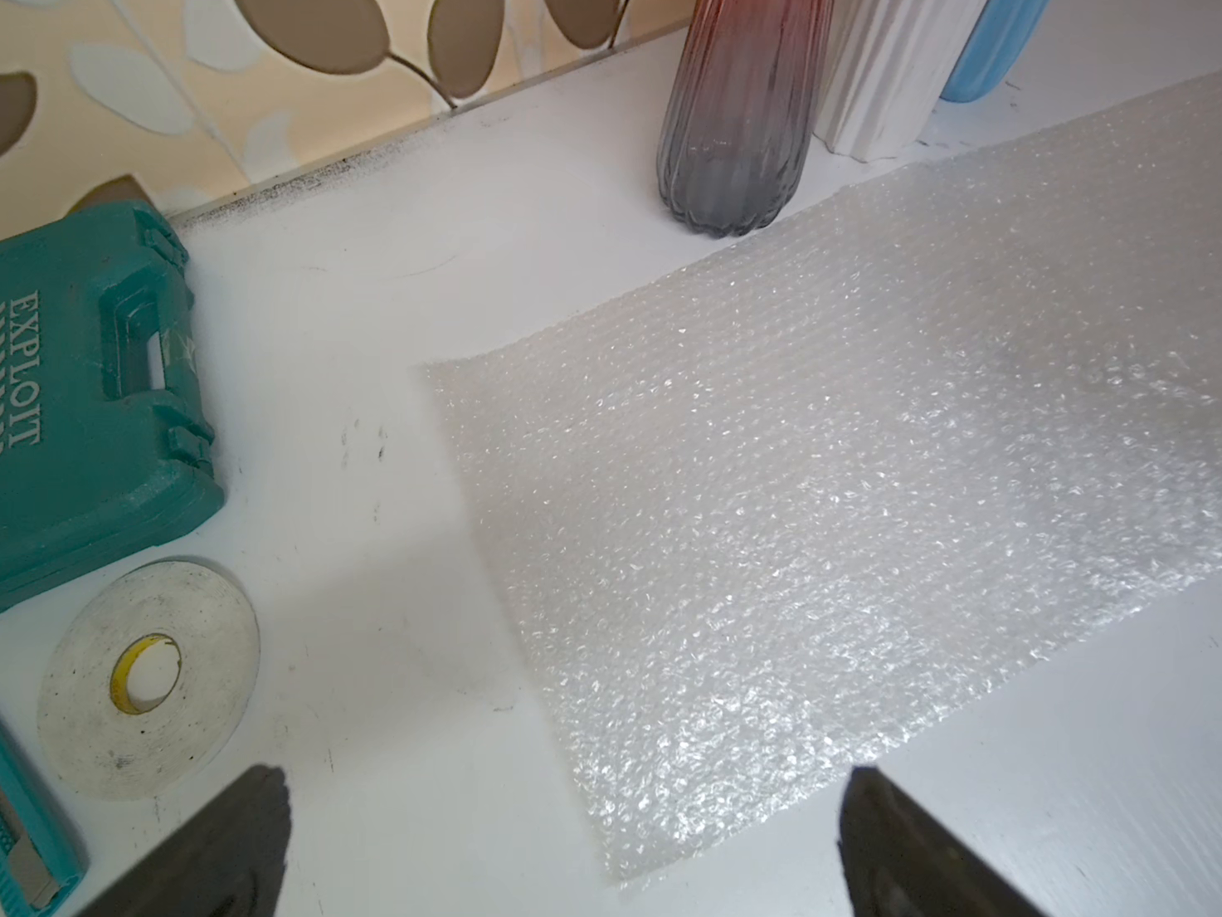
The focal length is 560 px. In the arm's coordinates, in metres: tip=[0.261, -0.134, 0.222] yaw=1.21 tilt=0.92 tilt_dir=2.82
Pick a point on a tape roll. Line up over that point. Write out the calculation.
Tape roll: pixel (148, 680)
Spot straight below the gripper: (584, 776)
Offset right in the image ≈ -0.249 m
Offset up in the image ≈ 0.046 m
Image right, in the arm's axes = (cos(yaw), sin(yaw)) = (cos(1.21), sin(1.21)) = (0.353, 0.936)
Image up, in the arm's axes = (-sin(yaw), cos(yaw)) = (-0.936, 0.353)
Move = offset right · image right + offset up · image up = -0.249 · (0.353, 0.936) + 0.046 · (-0.936, 0.353) = (-0.131, -0.217) m
Target = tip + move = (0.261, -0.134) + (-0.131, -0.217) = (0.130, -0.351) m
Distance to move = √((-0.131)² + (-0.217)²) = 0.253 m
Lined up before moving (within 0.02 m)? 0.253 ≥ 0.02, so no
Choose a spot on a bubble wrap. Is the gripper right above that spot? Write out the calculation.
Bubble wrap: pixel (891, 466)
Spot straight below the gripper: (584, 776)
Offset right in the image ≈ 0.186 m
Offset up in the image ≈ 0.153 m
Image right, in the arm's axes = (cos(yaw), sin(yaw)) = (cos(1.21), sin(1.21)) = (0.353, 0.936)
Image up, in the arm's axes = (-sin(yaw), cos(yaw)) = (-0.936, 0.353)
Move = offset right · image right + offset up · image up = 0.186 · (0.353, 0.936) + 0.153 · (-0.936, 0.353) = (-0.078, 0.228) m
Target = tip + move = (0.261, -0.134) + (-0.078, 0.228) = (0.183, 0.094) m
Distance to move = √((-0.078)² + 0.228²) = 0.241 m
Lined up (within 0.02 m)? 0.241 ≥ 0.02, so no
